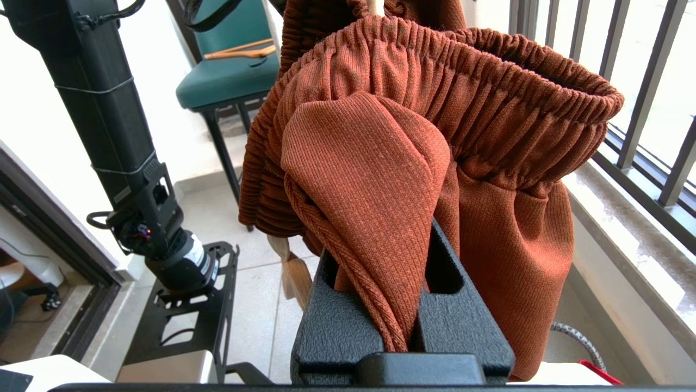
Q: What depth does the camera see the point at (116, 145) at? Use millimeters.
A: 387
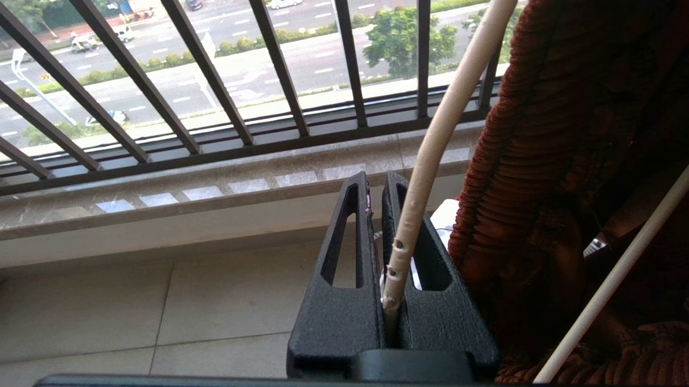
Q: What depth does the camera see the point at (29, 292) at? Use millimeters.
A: 1096
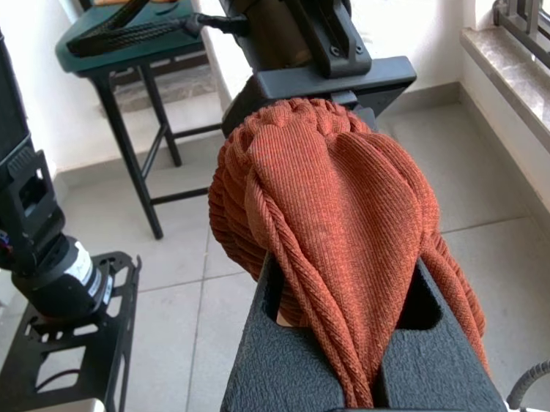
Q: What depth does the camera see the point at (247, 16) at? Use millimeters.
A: 281
